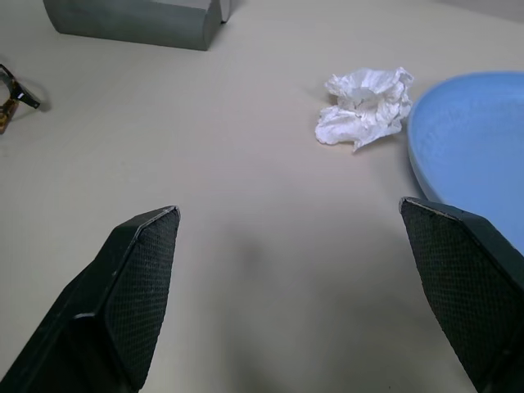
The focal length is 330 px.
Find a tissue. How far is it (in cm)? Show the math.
Location: (370, 110)
Opposite edges: (330, 107), (409, 110)
Apparent size = √((409 - 330)² + (110 - 107)²) = 79 px
Real size ≈ 5.4 cm
Depth = focal length · real size / apparent size = 330 · 5.4 / 79 = 22.6 cm
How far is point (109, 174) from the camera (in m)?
0.194
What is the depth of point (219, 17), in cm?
32.1
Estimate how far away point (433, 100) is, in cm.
21.7
